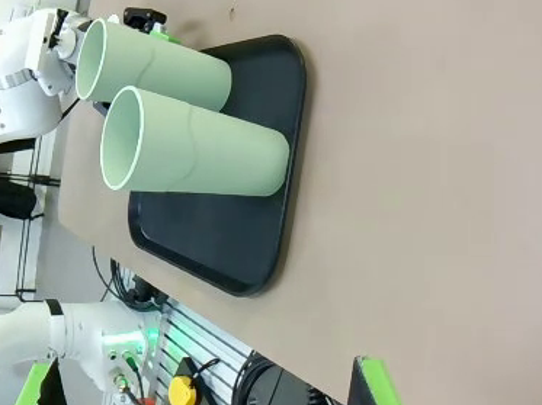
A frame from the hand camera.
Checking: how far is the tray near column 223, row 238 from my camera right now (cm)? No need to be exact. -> The tray near column 223, row 238 sits about 57cm away.
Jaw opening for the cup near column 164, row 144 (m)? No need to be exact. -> I'd say 0.07m.
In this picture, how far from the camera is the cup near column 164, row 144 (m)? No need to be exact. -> Roughly 0.41m.
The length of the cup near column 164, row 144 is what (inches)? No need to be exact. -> Probably 7in.
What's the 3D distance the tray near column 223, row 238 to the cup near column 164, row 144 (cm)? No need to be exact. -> Straight line: 19cm.
